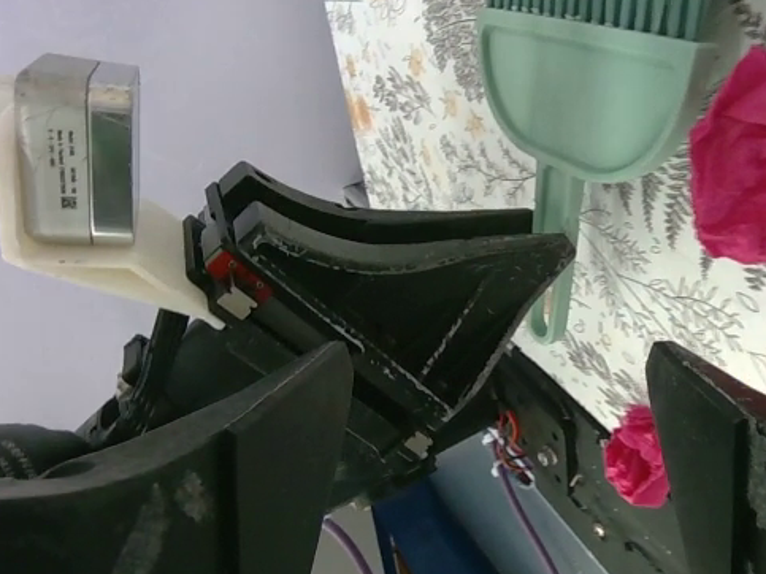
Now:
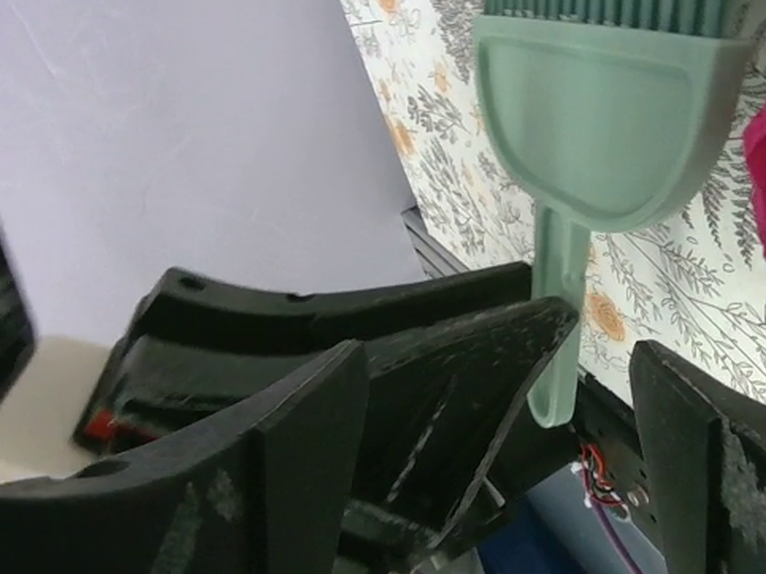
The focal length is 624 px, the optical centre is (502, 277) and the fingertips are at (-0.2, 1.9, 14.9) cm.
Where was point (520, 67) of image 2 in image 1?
[524, 53]
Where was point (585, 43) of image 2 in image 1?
[587, 38]
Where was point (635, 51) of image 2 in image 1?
[630, 47]
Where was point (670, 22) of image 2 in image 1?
[659, 28]
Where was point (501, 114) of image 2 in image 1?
[501, 90]
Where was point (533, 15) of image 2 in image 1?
[539, 12]
